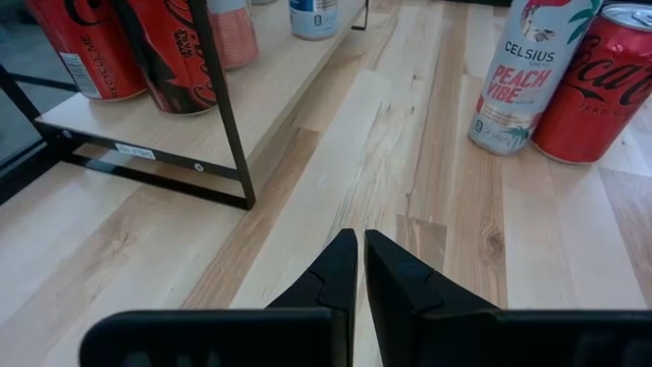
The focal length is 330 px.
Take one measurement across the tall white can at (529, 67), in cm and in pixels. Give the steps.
Physical size ≈ 5.4 cm
Edges: (496, 49), (557, 82)
Apparent size = sqrt((557 - 496)^2 + (82 - 49)^2) = 69 px
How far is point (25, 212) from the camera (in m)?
0.27
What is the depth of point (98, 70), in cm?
26.4
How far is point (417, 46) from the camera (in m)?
0.49
